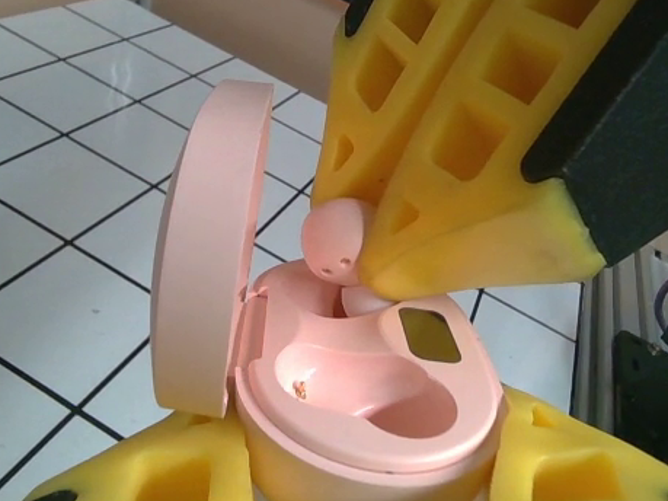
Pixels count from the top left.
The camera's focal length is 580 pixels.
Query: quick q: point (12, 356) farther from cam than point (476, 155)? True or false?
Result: true
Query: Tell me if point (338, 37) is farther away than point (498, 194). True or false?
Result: true
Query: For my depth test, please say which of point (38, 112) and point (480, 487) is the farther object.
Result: point (38, 112)
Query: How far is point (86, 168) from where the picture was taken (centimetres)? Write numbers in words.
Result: fifty centimetres
